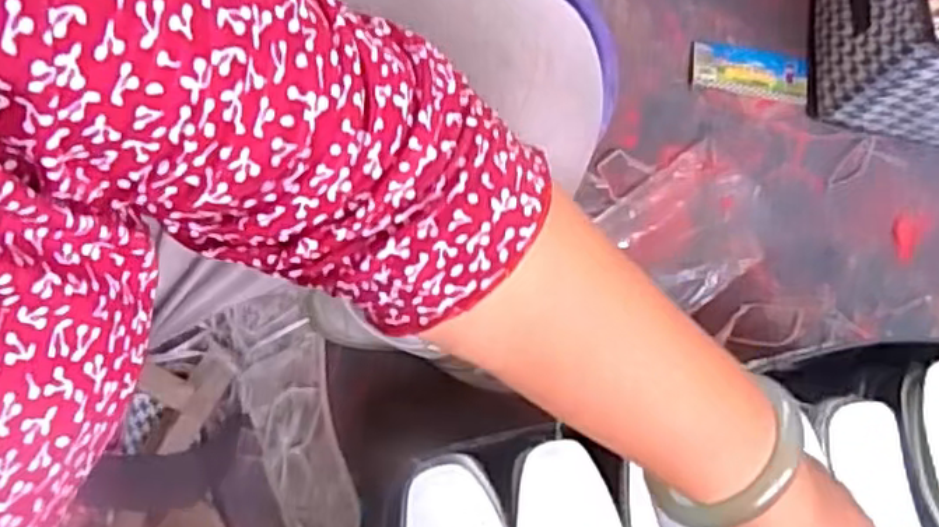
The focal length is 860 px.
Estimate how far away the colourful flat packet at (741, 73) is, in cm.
91.8
